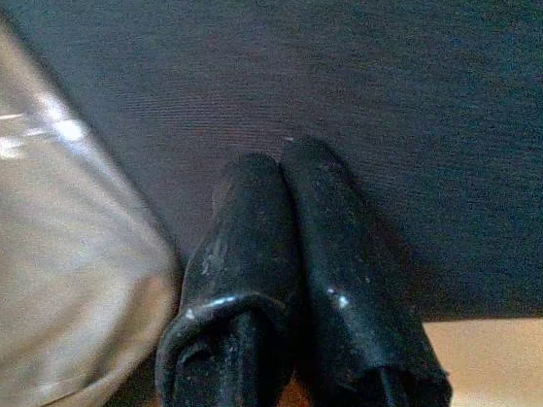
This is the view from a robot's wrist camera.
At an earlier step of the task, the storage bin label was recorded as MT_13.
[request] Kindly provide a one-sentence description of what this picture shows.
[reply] The picture shows a gripper with black coverings in front of a dark surface with a fine grain, with paler areas at the left and lower right.
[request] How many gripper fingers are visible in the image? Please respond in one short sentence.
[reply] There are two gripper fingers visible.
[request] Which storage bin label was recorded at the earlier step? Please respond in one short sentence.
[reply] The recorded storage bin label was MT_13.
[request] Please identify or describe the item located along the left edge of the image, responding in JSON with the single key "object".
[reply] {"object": "beige item with a smooth, shiny surface"}
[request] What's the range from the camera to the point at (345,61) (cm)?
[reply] 8.5
